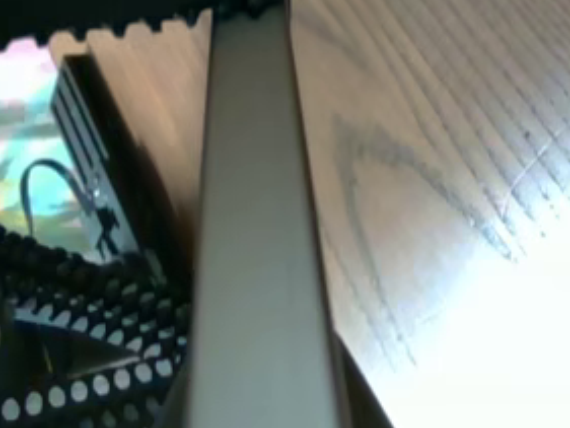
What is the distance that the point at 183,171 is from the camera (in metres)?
0.415

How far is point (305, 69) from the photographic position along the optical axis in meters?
0.307

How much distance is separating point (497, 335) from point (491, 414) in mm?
32

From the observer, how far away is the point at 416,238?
274mm

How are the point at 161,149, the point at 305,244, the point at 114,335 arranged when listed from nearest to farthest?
1. the point at 305,244
2. the point at 114,335
3. the point at 161,149

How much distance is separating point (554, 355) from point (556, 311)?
1.6 centimetres

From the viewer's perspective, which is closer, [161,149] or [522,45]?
[522,45]

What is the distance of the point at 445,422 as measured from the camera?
0.281 meters

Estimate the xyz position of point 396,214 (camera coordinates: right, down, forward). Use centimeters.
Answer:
(4.6, -0.1, 27.9)

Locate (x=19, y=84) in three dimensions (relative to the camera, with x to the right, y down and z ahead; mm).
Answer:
(-422, -205, 1003)

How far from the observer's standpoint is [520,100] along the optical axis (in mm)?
226

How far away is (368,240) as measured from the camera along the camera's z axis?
0.297 metres

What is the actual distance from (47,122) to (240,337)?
1119 millimetres

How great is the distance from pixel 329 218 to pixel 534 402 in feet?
0.379

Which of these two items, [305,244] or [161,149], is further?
[161,149]

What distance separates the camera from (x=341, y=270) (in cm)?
31.4

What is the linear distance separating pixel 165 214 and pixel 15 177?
88.0cm

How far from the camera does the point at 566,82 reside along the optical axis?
0.693ft

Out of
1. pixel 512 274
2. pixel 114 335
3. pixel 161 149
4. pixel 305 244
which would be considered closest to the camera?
pixel 305 244

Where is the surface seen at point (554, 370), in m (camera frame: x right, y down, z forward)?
(0.092, 0.053, 0.236)

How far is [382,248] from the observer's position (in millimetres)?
290

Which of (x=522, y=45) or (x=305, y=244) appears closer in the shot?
(x=305, y=244)

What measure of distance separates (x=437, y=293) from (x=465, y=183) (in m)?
0.048
